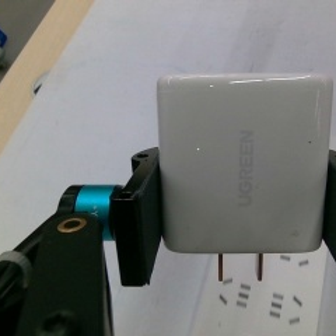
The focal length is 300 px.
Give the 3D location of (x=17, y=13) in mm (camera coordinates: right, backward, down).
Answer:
(-780, -1715, -813)

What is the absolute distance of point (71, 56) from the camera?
0.431 metres

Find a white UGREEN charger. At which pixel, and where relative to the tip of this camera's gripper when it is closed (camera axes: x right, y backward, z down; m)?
[241, 170], offset (-0.007, 0.034, -0.007)

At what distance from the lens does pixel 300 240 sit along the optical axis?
0.084 metres

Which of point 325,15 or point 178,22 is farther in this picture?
point 178,22

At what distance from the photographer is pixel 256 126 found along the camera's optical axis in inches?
2.81

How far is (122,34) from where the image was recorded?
42.6 centimetres

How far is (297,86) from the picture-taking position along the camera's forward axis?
0.227ft

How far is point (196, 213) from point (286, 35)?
34.6 cm

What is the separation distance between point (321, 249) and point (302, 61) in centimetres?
22.1

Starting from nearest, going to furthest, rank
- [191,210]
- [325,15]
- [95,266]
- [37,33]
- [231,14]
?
[95,266] < [191,210] < [325,15] < [231,14] < [37,33]

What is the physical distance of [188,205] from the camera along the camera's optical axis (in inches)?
3.37

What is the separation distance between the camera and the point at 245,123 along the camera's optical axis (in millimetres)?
71

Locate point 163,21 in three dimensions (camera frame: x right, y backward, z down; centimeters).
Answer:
(-0.6, -41.7, -19.9)

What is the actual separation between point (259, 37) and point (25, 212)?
0.333 m

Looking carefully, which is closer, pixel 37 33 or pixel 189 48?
pixel 189 48

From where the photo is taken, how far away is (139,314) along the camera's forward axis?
0.266m

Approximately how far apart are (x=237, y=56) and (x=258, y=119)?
31.8 cm
